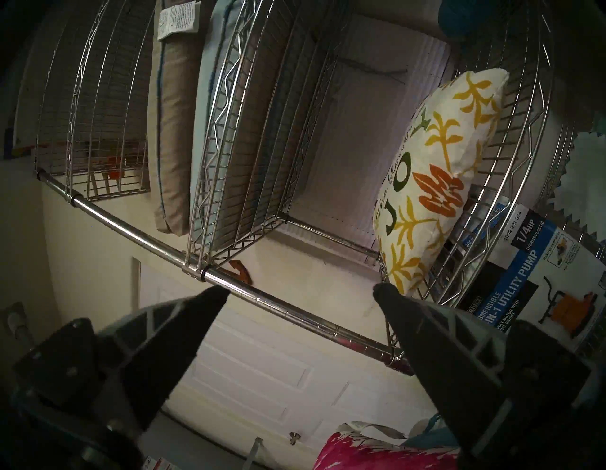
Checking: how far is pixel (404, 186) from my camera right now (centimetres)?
~30.6 cm.
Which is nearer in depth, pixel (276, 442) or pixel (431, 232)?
Pixel (431, 232).
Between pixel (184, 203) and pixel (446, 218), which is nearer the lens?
Pixel (446, 218).
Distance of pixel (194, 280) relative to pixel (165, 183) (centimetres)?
~78.2 cm.
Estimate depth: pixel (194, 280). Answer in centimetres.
~107.0 cm.
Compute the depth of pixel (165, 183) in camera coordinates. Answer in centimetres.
~40.4 cm.
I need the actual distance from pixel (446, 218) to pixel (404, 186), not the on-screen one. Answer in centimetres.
~6.8 cm.
